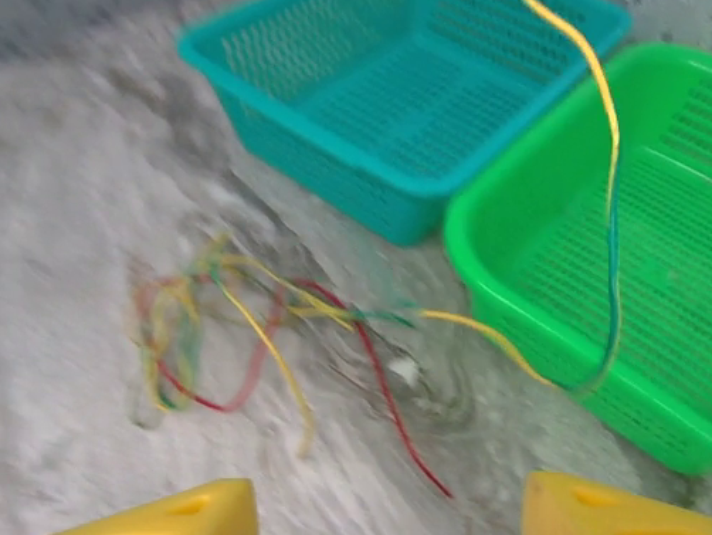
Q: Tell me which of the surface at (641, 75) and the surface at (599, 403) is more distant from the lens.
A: the surface at (641, 75)
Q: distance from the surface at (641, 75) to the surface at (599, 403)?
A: 0.324 meters
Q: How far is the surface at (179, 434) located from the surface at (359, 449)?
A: 0.114 meters
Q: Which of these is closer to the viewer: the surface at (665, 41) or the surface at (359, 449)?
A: the surface at (359, 449)
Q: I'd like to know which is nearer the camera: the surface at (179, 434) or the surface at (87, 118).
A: the surface at (179, 434)
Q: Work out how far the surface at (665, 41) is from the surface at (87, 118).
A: 0.576 meters
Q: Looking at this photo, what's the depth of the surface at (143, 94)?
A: 0.569 meters
